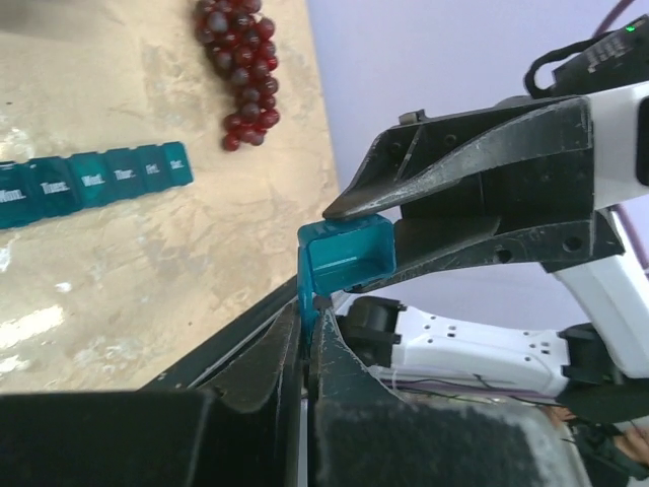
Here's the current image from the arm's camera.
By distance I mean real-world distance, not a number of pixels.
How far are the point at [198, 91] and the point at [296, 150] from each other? 20.7 centimeters.
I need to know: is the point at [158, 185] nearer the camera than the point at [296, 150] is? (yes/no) Yes.
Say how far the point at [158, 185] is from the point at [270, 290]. 22.6 centimeters.
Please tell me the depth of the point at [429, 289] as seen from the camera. 79.5 centimeters.
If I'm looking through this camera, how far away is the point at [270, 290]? 52.8 centimeters.
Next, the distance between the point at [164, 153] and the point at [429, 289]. 58.7 centimeters.
